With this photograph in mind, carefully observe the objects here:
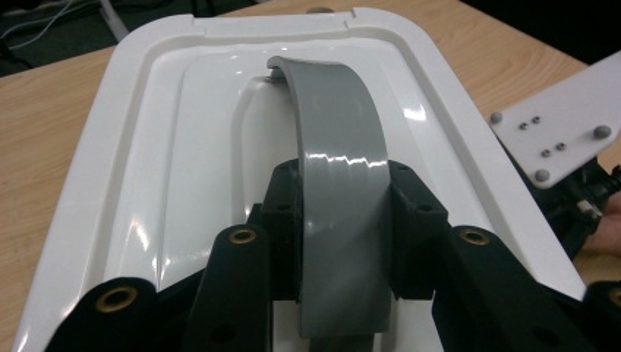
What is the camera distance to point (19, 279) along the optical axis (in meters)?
0.259

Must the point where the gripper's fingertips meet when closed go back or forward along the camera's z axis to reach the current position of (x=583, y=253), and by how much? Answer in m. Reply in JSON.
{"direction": "forward", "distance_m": 0.173}

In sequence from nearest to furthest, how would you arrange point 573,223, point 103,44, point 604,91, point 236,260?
point 236,260 → point 604,91 → point 573,223 → point 103,44

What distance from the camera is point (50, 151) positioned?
338 mm

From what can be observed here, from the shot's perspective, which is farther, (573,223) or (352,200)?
(573,223)

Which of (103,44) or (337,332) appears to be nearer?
(337,332)

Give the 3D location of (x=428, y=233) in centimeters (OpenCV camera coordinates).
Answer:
(2.8, 1.4, 7.5)

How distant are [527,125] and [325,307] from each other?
0.169m

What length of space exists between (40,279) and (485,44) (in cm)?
58.8

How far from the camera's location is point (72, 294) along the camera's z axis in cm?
9.2

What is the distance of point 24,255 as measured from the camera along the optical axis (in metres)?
0.270

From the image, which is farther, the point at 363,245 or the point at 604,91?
the point at 604,91

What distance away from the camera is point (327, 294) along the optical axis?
3.31 inches

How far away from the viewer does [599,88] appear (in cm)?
17.6

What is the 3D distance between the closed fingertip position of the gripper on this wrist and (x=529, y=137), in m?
0.137

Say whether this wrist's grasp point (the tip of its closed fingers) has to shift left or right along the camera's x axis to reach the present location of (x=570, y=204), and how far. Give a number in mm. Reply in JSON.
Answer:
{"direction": "right", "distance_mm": 149}

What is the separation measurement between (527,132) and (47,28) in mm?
2009

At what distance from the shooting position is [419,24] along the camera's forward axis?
0.528 meters

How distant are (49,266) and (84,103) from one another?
368mm

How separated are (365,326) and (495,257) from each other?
0.040 m

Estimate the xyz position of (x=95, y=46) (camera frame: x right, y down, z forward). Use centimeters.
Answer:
(-98.5, -59.6, 144.5)

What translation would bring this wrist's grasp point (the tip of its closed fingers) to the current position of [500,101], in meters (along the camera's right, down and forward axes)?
(0.240, -0.105, 0.302)

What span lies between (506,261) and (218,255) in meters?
0.058

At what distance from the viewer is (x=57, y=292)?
92 millimetres

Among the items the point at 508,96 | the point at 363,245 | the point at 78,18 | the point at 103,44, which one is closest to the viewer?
the point at 363,245

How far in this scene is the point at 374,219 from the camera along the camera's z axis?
3.40 inches

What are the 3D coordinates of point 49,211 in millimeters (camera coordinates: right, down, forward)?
(-246, 33, 296)
